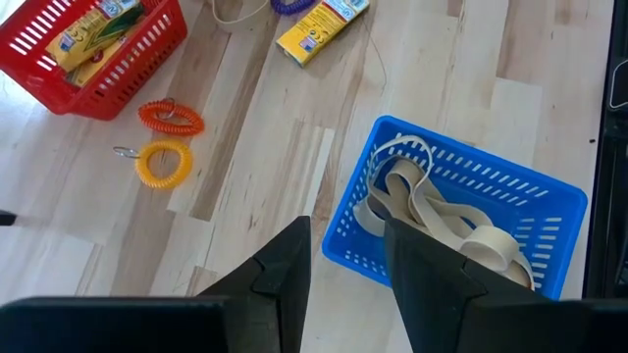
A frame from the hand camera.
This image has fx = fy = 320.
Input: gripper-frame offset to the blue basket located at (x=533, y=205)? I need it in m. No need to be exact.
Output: You'd move 0.16m to the right, 0.05m down and 0.13m forward.
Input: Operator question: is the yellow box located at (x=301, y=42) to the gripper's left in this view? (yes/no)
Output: yes
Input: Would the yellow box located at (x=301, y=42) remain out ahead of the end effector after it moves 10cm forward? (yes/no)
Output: yes
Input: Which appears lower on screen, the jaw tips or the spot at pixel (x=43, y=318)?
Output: The spot at pixel (x=43, y=318) is lower in the photo.
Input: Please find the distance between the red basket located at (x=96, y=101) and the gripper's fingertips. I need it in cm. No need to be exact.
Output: Distance is 29cm.
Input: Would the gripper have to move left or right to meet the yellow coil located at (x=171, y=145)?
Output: The yellow coil located at (x=171, y=145)? left.
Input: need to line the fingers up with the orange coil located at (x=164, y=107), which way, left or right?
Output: The orange coil located at (x=164, y=107)? left.
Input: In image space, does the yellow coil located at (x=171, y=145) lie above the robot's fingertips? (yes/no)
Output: Yes.
